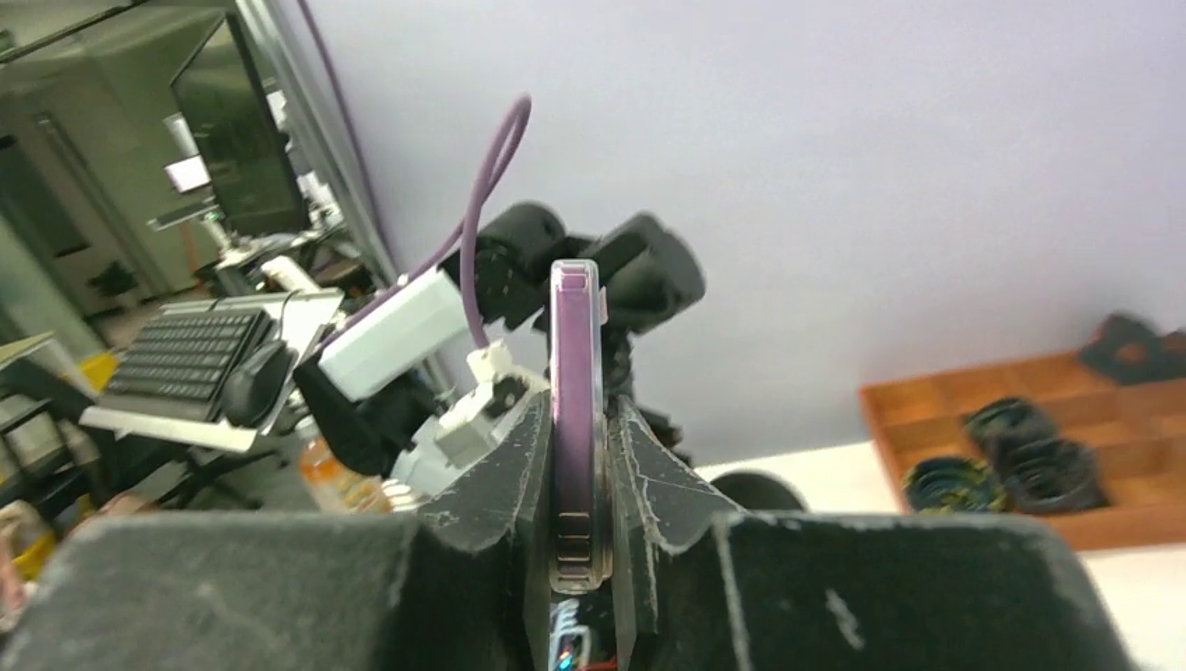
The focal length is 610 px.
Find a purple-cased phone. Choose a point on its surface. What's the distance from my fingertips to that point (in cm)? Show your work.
Where the fingertips would meet: at (583, 405), depth ≈ 15.0 cm
Purple-cased phone: at (578, 413), depth ≈ 12.5 cm
Forward = object depth - fingertip depth = 12.5 - 15.0 = -2.5 cm
Right of the fingertips ≈ -0.1 cm
Down from the fingertips ≈ -0.1 cm
Total distance = sqrt(forward^2 + right^2 + down^2) = sqrt((-2.5)^2 + (-0.1)^2 + (-0.1)^2) = 2.5 cm
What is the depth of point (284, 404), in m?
0.622
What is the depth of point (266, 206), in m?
0.670
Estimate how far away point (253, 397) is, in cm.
61.1
